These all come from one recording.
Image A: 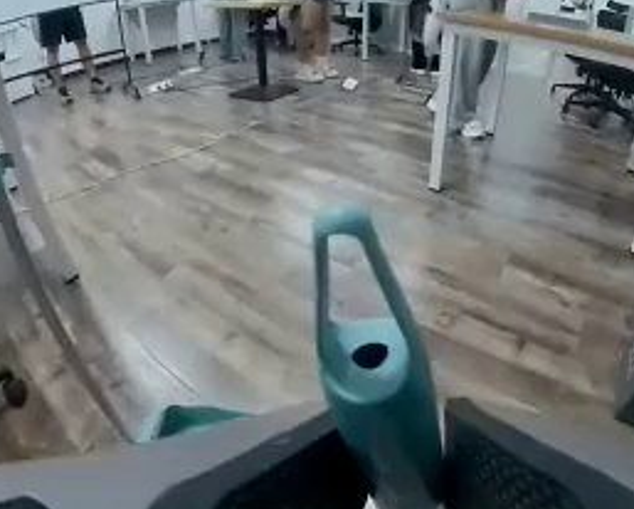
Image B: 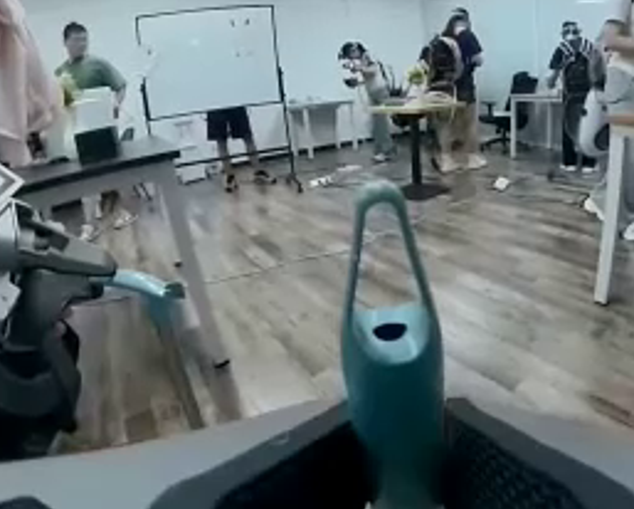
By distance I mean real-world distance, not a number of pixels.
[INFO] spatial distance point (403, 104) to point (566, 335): 6.7 feet.
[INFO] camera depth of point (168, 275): 7.3 feet.
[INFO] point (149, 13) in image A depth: 14.1 feet.
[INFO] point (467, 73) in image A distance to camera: 6.1 feet.
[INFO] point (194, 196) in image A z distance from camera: 5.5 feet.
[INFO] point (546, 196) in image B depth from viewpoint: 8.0 feet.
